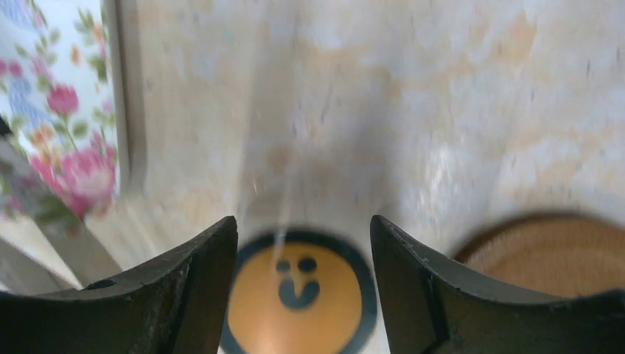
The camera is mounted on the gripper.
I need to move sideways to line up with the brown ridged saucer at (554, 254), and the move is 10.9cm right.
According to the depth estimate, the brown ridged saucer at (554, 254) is 13.6cm from the camera.
